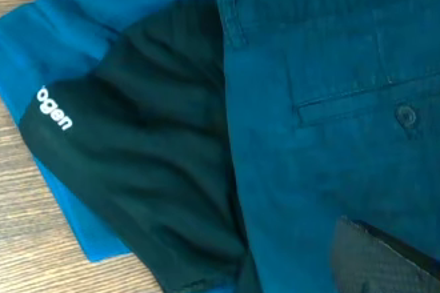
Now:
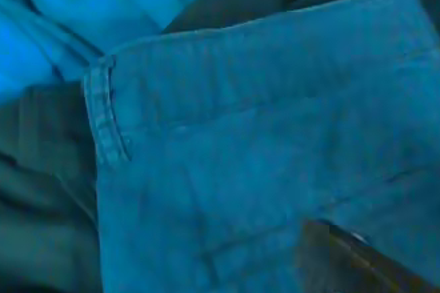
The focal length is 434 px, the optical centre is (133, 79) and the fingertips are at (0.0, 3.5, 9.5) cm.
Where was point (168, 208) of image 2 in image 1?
[271, 76]
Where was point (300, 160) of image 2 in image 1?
[367, 52]
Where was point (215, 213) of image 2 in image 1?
[302, 82]
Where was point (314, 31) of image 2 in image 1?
out of view
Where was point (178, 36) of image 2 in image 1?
out of view
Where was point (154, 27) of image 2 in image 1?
out of view
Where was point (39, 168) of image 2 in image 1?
[184, 52]
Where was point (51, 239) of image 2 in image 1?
[190, 95]
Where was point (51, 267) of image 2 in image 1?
[191, 112]
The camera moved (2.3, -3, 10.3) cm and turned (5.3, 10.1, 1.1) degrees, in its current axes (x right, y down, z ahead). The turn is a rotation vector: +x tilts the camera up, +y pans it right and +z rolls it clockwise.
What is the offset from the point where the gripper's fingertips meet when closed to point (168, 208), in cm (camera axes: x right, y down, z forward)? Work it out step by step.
Same point in image 1: (271, 76)
Lens distortion: small
Corrected for the turn = (271, 76) rotated by (-5.3, -10.1, -1.1) degrees = (191, 114)
Parallax in y = 114 − 208 = -94 px
Pixels from centre = 114 − 79 = 35 px
Depth = (focal length × move down − pixels from centre × move ahead) ÷ parallax = (434 × (-3) − 35 × 10.3) ÷ (-94) = (-1302 − 360.5) ÷ (-94) = -1662.5 ÷ (-94) = 17.7 cm
Right of the camera = (x − centre x) × depth ÷ focal length = (168 − 133) × 17.7 ÷ 434 = 1.4 cm
Down from the camera = (y − centre y) × depth ÷ focal length = (208 − 79) × 17.7 ÷ 434 = 5.3 cm
From the fingertips = (right, down, depth) − fingertips = (1.4, 5.3, 17.7) − (0.0, 3.5, 9.5) = (1.4, 1.8, 8.2) cm
Between the fingers? no
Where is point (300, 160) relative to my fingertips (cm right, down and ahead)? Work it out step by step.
Same point in image 1: (367, 52)
Lens distortion: small
Corrected for the turn = (367, 52) rotated by (-5.3, -10.1, -1.1) degrees = (275, 89)
Parallax in y = 89 − 160 = -71 px
Pixels from centre = 89 − 79 = 10 px
Depth = (focal length × move down − pixels from centre × move ahead) ÷ parallax = (434 × (-3) − 10 × 10.3) ÷ (-71) = (-1302 − 103) ÷ (-71) = -1405 ÷ (-71) = 19.8 cm
Right of the camera = (x − centre x) × depth ÷ focal length = (300 − 133) × 19.8 ÷ 434 = 7.6 cm
Down from the camera = (y − centre y) × depth ÷ focal length = (160 − 79) × 19.8 ÷ 434 = 3.7 cm
From the fingertips = (right, down, depth) − fingertips = (7.6, 3.7, 19.8) − (0.0, 3.5, 9.5) = (7.6, 0.2, 10.3) cm
Between the fingers? no
